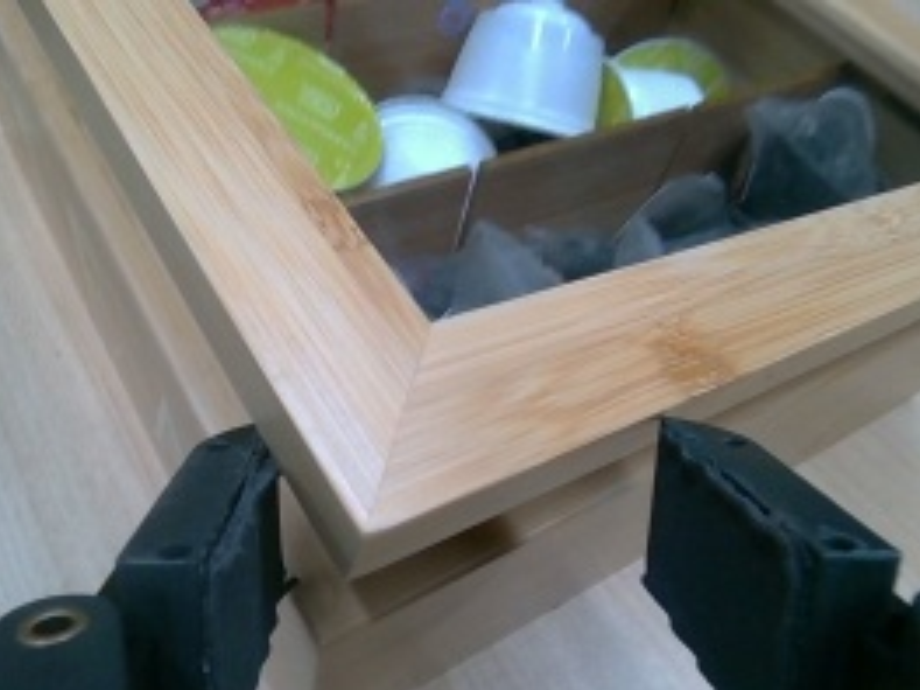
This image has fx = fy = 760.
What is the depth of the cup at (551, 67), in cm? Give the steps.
Actual size ≈ 3.8 cm
Edge pixels: (467, 46), (599, 79)
Apparent size = √((599 - 467)² + (79 - 46)²) = 136 px
Distance from the camera = focal length · actual size / apparent size = 760 · 3.8 / 136 = 21.2 cm
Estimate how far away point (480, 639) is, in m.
0.172
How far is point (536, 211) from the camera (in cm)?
18.5
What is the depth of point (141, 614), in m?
0.067
